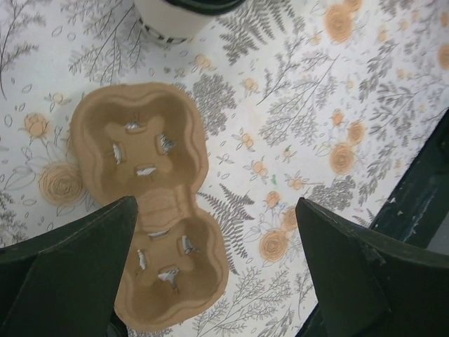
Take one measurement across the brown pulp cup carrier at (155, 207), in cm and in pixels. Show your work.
Actual size: about 21.2 cm
Endpoints: (124, 85), (185, 319)
Size in the image = sqrt((185 - 124)^2 + (319 - 85)^2) = 242 px
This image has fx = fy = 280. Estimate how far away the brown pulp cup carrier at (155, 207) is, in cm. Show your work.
Distance from the camera = focal length * actual size / size in the image = 280 * 21.2 / 242 = 24.5 cm
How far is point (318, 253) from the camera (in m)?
0.119
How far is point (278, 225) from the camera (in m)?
0.335
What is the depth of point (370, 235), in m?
0.093
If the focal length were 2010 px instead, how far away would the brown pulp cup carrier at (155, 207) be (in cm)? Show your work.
Distance from the camera = focal length * actual size / size in the image = 2010 * 21.2 / 242 = 176.1 cm
